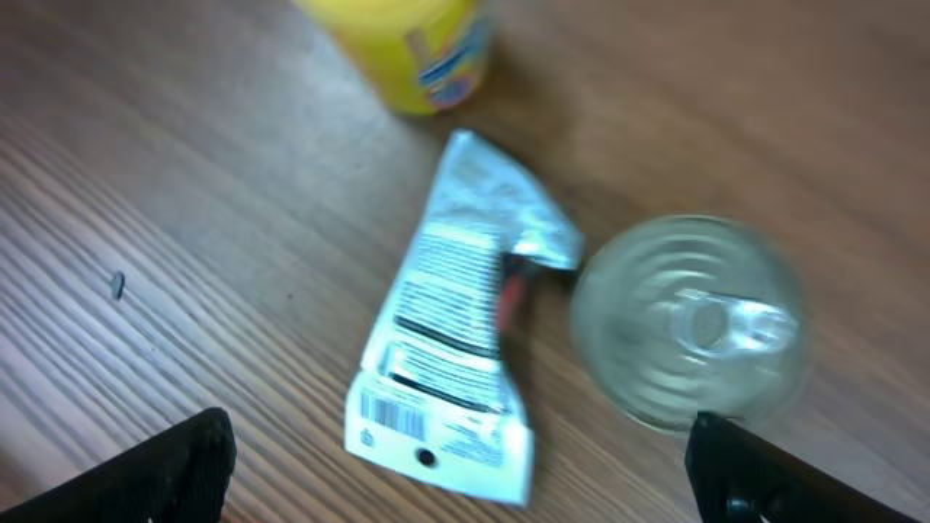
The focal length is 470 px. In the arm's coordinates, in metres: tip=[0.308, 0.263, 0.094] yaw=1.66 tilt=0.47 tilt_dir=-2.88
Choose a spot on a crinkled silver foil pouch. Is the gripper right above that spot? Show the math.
Crinkled silver foil pouch: pixel (452, 349)
Going straight down, the gripper lands at: (479, 364)
Gap right in the picture: about -0.011 m
Gap up in the picture: about 0.006 m
Picture right, in the arm's axes = (cos(yaw), sin(yaw)) = (cos(1.66), sin(1.66)) = (-0.089, 0.996)
Picture up, in the arm's axes = (-sin(yaw), cos(yaw)) = (-0.996, -0.089)
Move = gap right * picture right + gap up * picture up = -0.011 * (-0.089, 0.996) + 0.006 * (-0.996, -0.089) = (-0.005, -0.011) m
Target = tip + move = (0.308, 0.263) + (-0.005, -0.011) = (0.303, 0.252) m
Length of the move = sqrt((-0.005)^2 + (-0.011)^2) = 0.012 m
Lined up (within 0.02 m)? 0.012 < 0.02, so yes
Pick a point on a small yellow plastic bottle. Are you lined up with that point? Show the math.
Small yellow plastic bottle: pixel (414, 53)
Going straight down, the gripper lands at: (479, 364)
Gap right in the picture: about -0.020 m
Gap up in the picture: about 0.102 m
Picture right, in the arm's axes = (cos(yaw), sin(yaw)) = (cos(1.66), sin(1.66)) = (-0.089, 0.996)
Picture up, in the arm's axes = (-sin(yaw), cos(yaw)) = (-0.996, -0.089)
Move = gap right * picture right + gap up * picture up = -0.020 * (-0.089, 0.996) + 0.102 * (-0.996, -0.089) = (-0.100, -0.029) m
Target = tip + move = (0.308, 0.263) + (-0.100, -0.029) = (0.208, 0.234) m
Length of the move = sqrt((-0.100)^2 + (-0.029)^2) = 0.104 m
Lined up (within 0.02 m)? 0.104 >= 0.02, so no
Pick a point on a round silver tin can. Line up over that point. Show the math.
Round silver tin can: pixel (685, 323)
Going straight down, the gripper lands at: (479, 364)
Gap right in the picture: about 0.071 m
Gap up in the picture: about 0.017 m
Picture right, in the arm's axes = (cos(yaw), sin(yaw)) = (cos(1.66), sin(1.66)) = (-0.089, 0.996)
Picture up, in the arm's axes = (-sin(yaw), cos(yaw)) = (-0.996, -0.089)
Move = gap right * picture right + gap up * picture up = 0.071 * (-0.089, 0.996) + 0.017 * (-0.996, -0.089) = (-0.023, 0.069) m
Target = tip + move = (0.308, 0.263) + (-0.023, 0.069) = (0.285, 0.332) m
Length of the move = sqrt((-0.023)^2 + 0.069^2) = 0.073 m
Lined up before moving (within 0.02 m)? 0.073 >= 0.02, so no
